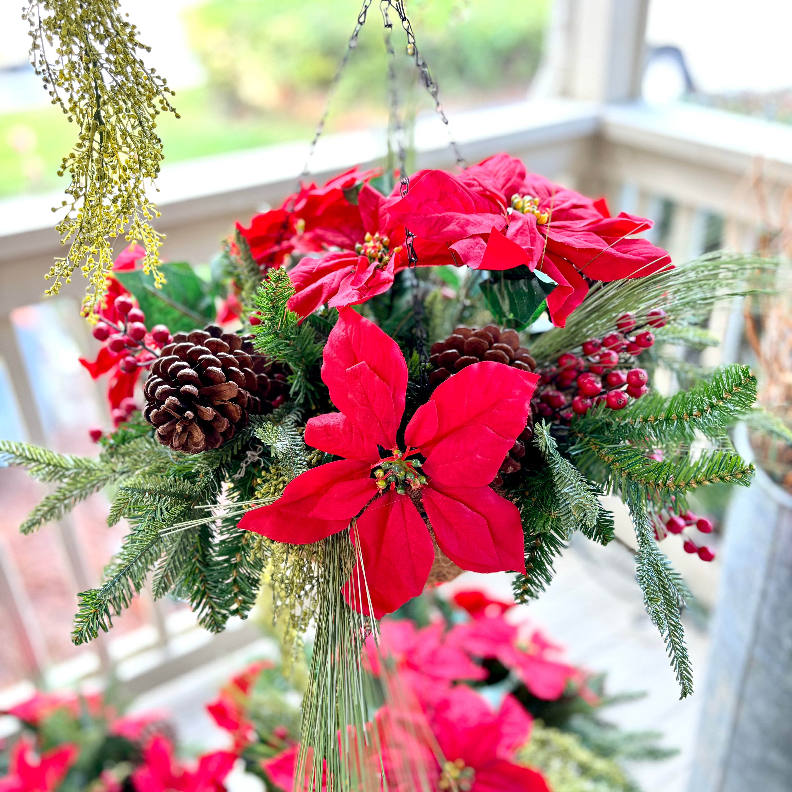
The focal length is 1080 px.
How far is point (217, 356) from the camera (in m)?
0.689
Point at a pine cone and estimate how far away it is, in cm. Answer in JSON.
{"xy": [208, 388], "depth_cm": 67.0}
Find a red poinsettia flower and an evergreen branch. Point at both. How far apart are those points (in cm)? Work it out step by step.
Red poinsettia flower: pixel (439, 484), depth ≈ 65.5 cm
Evergreen branch: pixel (656, 292), depth ≈ 74.4 cm
Difference across the image ≈ 19.8 cm
Depth difference = 74.4 − 65.5 = 8.9 cm
Total distance = √(difference across the image² + depth difference²) = √(19.8² + 8.9²) = 21.7 cm
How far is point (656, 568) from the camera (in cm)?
66.8
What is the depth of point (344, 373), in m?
0.644
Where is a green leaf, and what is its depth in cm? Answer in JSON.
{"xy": [172, 297], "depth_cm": 85.2}
